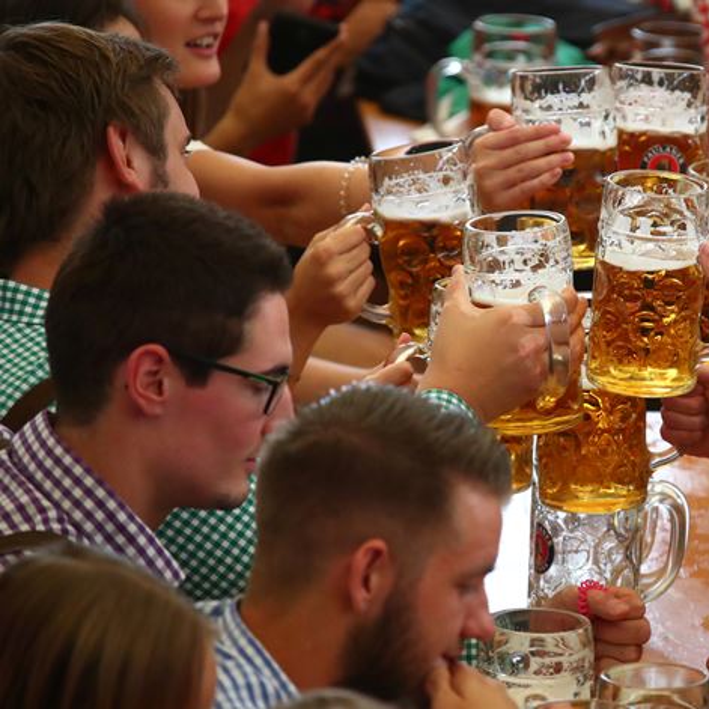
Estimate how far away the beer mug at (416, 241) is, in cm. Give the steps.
Endpoints: (396, 154), (421, 342)
Actual span ≈ 17.4 cm
Apparent span = √((421 − 396)² + (342 − 154)²) = 190 px
Focal length ≈ 4920 px
Distance from the camera = focal length × actual span ÷ apparent span = 4920 × 17.4 ÷ 190 = 450.6 cm
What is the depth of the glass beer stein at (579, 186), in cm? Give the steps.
Endpoints: (566, 67), (575, 270)
Actual span ≈ 19.4 cm
Apparent span = √((575 − 566)² + (270 − 67)²) = 203 px
Distance from the camera = focal length × actual span ÷ apparent span = 4920 × 19.4 ÷ 203 = 470.2 cm
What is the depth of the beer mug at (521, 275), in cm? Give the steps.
Endpoints: (513, 210), (528, 436)
Actual span ≈ 20.1 cm
Apparent span = √((528 − 513)² + (436 − 210)²) = 226 px
Distance from the camera = focal length × actual span ÷ apparent span = 4920 × 20.1 ÷ 226 = 437.6 cm
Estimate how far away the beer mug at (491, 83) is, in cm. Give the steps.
Endpoints: (550, 18), (438, 132)
Actual span ≈ 20.5 cm
Apparent span = √((550 − 438)² + (132 − 18)²) = 160 px
Distance from the camera = focal length × actual span ÷ apparent span = 4920 × 20.5 ÷ 160 = 630.4 cm
